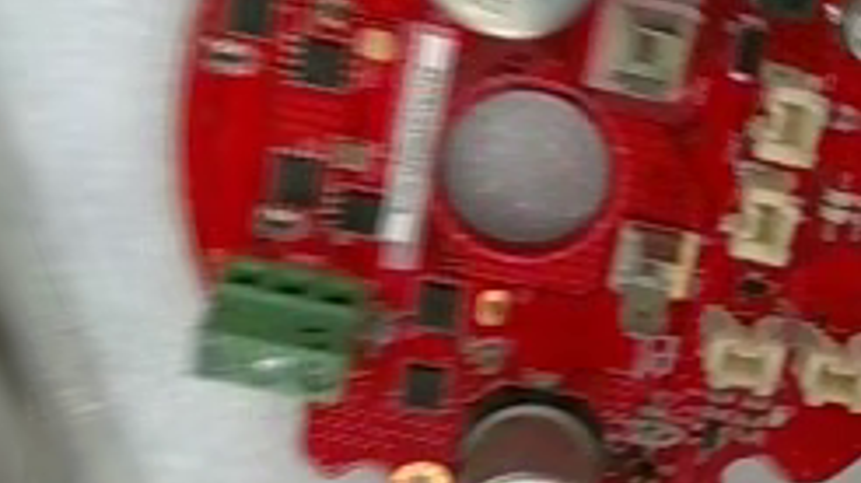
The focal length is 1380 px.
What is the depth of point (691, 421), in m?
0.161
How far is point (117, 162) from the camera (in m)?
0.148
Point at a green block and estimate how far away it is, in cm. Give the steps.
Pixel: (292, 330)
Edge pixels: (208, 311), (355, 346)
Size in pixels = sqrt((355 - 208)**2 + (346 - 311)**2) = 151 px
Actual size ~ 1.6 cm
Depth = focal length * actual size / size in pixels = 1380 * 1.6 / 151 = 14.6 cm
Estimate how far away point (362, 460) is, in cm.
16.2
